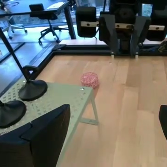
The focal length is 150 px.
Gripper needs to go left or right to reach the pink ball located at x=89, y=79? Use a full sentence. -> For alignment with the pink ball located at x=89, y=79, the direction of travel is left.
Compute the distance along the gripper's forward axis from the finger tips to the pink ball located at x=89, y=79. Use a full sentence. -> Along where the gripper points, the separation between its tips and the pink ball located at x=89, y=79 is 41.1cm.
